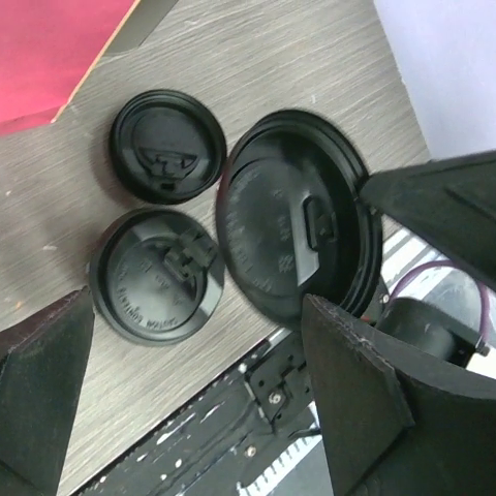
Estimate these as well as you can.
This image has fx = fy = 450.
The capped cup at pixel column 157, row 277 sits 277 mm from the camera.
The estimated width of the capped cup at pixel column 157, row 277 is 86 mm.
